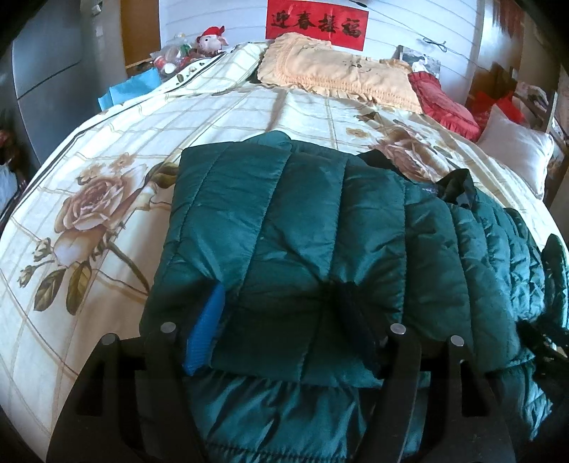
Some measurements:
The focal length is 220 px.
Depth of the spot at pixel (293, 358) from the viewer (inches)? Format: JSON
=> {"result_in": 4}
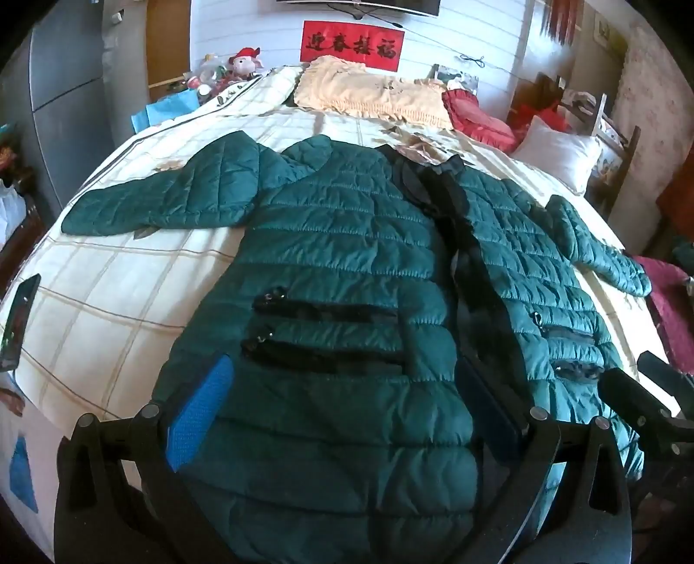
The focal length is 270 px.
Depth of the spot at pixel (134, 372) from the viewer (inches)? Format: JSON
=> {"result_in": 7}
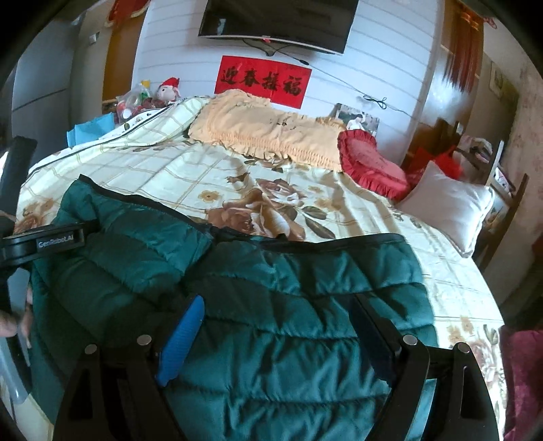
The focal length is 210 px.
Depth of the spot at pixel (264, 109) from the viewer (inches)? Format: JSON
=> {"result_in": 33}
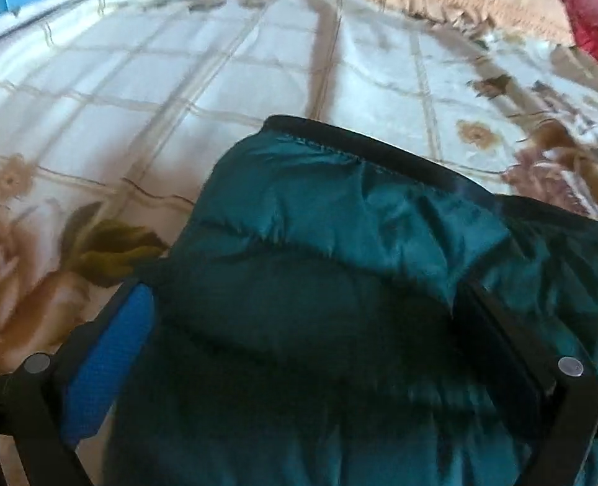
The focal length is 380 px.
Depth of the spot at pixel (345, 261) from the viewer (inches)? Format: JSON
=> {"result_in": 5}
